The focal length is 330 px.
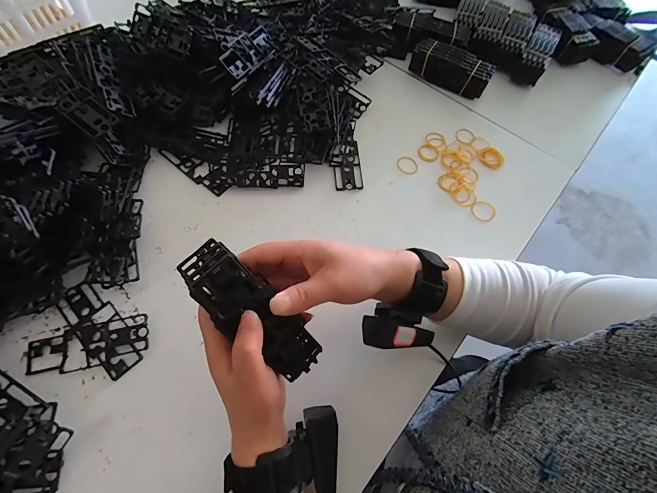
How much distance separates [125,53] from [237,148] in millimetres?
213

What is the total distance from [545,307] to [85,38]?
652 millimetres

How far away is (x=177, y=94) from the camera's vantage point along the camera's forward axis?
45.2 cm

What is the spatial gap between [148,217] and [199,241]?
7.8cm

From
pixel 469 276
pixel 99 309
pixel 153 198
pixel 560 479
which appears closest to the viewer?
pixel 560 479

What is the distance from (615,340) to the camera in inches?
7.68

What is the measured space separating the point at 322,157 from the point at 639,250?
5.207 feet

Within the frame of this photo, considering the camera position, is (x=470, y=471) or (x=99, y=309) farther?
(x=99, y=309)

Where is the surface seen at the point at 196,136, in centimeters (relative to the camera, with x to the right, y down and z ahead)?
(-19.1, -15.8, 47.0)

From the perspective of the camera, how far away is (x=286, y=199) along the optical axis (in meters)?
0.437

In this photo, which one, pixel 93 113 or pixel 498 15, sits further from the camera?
pixel 498 15

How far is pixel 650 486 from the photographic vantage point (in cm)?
14.8

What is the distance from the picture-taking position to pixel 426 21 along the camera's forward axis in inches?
22.13

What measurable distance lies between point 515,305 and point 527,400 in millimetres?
99

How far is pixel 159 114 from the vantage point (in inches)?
17.98

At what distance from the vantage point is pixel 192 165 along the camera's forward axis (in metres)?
0.456

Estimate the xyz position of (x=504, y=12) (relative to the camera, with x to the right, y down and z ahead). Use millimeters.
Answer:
(320, -425, 591)

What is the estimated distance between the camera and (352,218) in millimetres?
435

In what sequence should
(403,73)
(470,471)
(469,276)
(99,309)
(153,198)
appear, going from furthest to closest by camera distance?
1. (403,73)
2. (153,198)
3. (99,309)
4. (469,276)
5. (470,471)

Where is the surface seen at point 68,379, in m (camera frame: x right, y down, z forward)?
(-0.267, 0.136, 0.333)

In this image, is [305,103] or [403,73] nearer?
[305,103]

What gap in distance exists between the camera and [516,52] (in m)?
0.547

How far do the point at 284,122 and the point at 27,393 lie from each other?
0.434 metres
